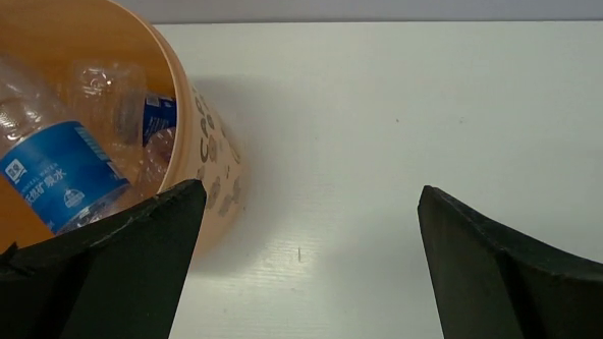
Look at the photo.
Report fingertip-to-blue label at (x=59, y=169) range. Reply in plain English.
The straight-line distance between the gripper tips and the blue label at (x=59, y=169) is 223 mm.
